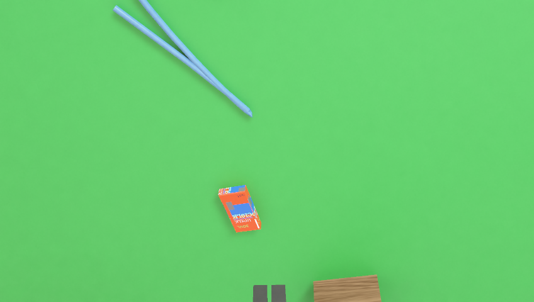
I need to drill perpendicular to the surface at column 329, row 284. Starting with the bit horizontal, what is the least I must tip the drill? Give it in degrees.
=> 0
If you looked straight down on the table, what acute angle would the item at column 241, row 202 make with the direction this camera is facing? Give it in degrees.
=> 17
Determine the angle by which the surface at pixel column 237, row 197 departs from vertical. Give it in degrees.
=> 90
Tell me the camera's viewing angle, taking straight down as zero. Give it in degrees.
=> 41
